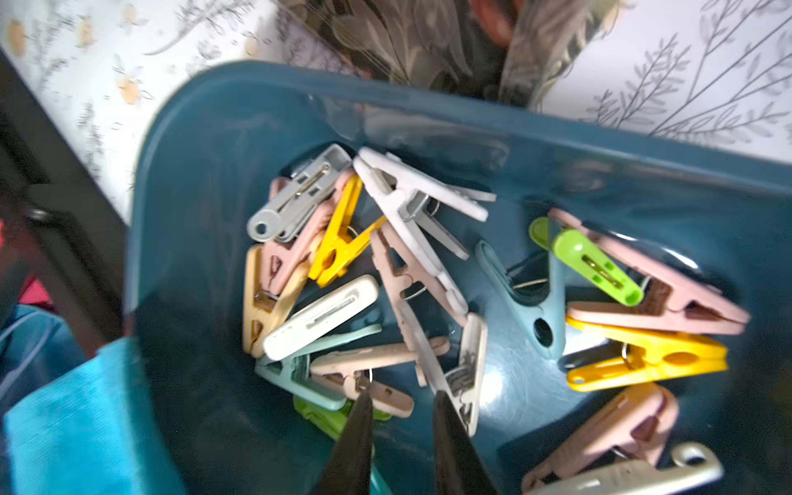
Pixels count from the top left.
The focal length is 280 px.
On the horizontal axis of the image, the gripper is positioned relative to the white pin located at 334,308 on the right.
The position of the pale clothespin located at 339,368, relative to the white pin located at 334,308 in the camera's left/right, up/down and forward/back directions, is 0.00m right, 0.03m down and 0.01m forward.
